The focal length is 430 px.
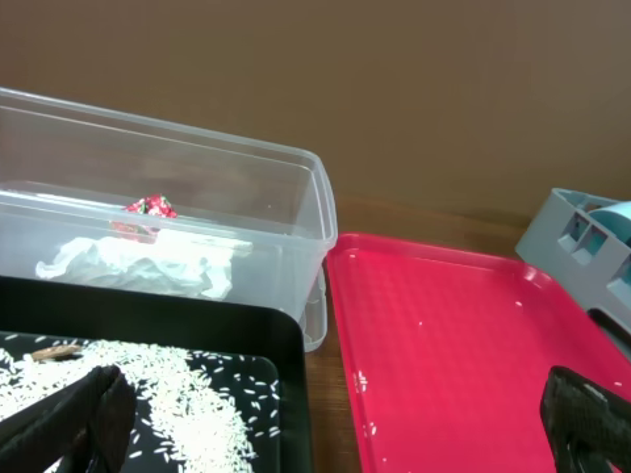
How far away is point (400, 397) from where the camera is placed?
1.054 feet

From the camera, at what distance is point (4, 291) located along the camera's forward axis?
28.5 cm

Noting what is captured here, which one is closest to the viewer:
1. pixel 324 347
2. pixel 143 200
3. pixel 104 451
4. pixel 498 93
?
pixel 104 451

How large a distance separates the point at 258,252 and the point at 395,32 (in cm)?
39.1

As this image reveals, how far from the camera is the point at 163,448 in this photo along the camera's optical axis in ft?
0.818

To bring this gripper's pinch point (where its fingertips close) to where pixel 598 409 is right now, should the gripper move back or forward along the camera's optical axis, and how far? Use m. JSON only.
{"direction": "back", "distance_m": 0.023}

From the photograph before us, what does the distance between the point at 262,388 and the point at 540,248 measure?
43.4 centimetres

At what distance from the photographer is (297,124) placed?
1.916ft

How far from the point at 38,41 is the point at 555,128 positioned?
2.274ft

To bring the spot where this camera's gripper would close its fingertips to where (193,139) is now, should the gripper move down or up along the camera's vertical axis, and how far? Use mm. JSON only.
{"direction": "up", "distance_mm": 128}

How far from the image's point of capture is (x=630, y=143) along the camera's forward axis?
644mm

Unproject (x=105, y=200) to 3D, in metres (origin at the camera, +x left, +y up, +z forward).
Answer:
(0.210, 0.036, 0.440)

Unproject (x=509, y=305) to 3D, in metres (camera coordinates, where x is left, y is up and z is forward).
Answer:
(-0.218, -0.078, 0.467)

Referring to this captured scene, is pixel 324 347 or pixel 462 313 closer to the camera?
pixel 324 347

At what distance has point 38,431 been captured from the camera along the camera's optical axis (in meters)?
0.069

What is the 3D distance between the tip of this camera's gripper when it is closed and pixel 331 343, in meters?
0.268

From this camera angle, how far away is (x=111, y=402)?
89mm

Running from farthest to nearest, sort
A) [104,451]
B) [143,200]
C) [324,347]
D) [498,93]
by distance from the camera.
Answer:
[498,93] → [143,200] → [324,347] → [104,451]

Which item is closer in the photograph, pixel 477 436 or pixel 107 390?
pixel 107 390

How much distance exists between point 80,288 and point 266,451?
0.528 ft

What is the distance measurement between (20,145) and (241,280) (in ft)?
0.890

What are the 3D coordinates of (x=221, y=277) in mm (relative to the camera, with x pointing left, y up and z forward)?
(65, -29, 300)

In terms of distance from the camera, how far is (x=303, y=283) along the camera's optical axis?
311 mm

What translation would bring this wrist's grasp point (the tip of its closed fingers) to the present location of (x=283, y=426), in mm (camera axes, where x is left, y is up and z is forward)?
(25, -89, 182)

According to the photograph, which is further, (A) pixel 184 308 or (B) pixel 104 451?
(A) pixel 184 308

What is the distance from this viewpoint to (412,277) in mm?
469

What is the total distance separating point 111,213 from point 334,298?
0.678 ft
